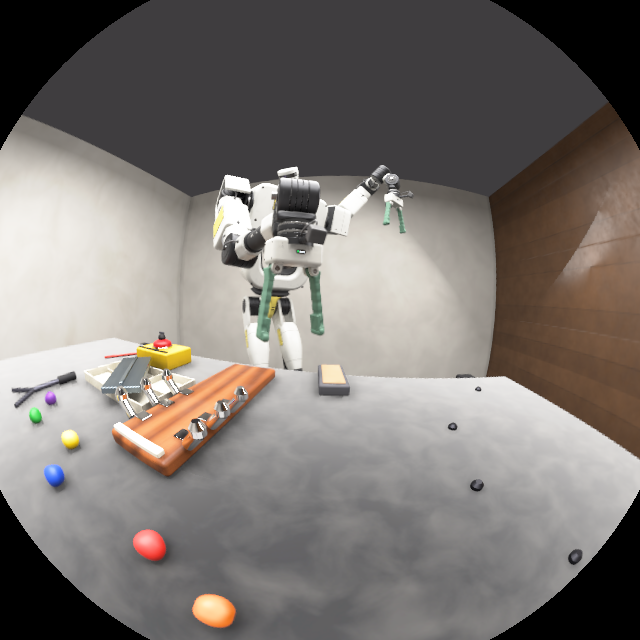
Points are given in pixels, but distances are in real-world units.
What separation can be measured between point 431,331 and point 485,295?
80.8 cm

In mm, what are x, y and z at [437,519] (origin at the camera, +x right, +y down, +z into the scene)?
(104, 176, 114)

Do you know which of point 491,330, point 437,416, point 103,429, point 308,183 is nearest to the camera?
point 103,429

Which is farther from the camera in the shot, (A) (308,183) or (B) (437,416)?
(A) (308,183)

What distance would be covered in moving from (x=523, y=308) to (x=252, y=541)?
7.958 ft

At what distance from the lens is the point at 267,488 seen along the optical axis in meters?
0.165

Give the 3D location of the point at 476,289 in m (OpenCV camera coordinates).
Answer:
(1.735, -0.338, 1.974)

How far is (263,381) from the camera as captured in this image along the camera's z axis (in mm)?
410

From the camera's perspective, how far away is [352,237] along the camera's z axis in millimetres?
2137

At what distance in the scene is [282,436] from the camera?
26.1cm

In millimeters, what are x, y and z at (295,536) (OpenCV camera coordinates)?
(-19, 171, 111)

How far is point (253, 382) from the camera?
0.390 meters

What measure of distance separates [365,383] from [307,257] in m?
0.299

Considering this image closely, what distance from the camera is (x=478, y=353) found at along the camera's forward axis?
6.638 ft

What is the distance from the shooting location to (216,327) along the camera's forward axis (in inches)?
96.61

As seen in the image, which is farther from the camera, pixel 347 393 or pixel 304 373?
pixel 304 373

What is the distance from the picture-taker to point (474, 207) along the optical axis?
73.93 inches

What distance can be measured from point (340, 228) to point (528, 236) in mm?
1885

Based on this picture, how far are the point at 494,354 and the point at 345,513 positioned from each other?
8.702 ft

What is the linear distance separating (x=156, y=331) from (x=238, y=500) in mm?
2747

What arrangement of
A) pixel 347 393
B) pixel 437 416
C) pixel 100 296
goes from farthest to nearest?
pixel 100 296
pixel 347 393
pixel 437 416

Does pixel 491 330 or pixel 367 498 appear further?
pixel 491 330

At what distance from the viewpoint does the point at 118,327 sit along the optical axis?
1554 millimetres
